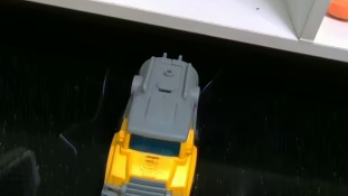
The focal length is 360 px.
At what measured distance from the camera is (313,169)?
31.6cm

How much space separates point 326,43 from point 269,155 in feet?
0.354

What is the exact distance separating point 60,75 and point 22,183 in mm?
268

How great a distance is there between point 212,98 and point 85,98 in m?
0.122

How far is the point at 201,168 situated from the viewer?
296 millimetres

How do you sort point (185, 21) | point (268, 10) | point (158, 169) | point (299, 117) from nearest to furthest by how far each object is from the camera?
point (158, 169) < point (185, 21) < point (268, 10) < point (299, 117)

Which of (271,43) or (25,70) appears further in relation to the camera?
(25,70)

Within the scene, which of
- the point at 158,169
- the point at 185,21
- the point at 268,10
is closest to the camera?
the point at 158,169

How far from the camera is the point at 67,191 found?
0.852 ft

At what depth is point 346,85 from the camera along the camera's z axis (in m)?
0.427

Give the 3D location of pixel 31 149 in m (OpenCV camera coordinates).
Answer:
(-0.107, 0.038, 0.282)

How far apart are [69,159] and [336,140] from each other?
24.5cm

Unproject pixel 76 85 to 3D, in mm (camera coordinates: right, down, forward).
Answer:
(-91, -12, 347)

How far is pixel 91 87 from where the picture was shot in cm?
34.7

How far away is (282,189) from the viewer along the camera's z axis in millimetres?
292

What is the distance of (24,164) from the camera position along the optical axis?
0.321 feet

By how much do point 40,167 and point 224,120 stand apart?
163 mm

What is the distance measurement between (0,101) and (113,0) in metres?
0.131

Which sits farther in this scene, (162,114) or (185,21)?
(185,21)

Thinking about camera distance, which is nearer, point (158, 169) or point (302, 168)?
point (158, 169)

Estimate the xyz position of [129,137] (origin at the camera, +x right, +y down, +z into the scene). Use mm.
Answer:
(-27, 24, 228)

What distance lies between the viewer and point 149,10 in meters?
0.283

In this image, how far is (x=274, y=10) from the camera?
32.4 centimetres
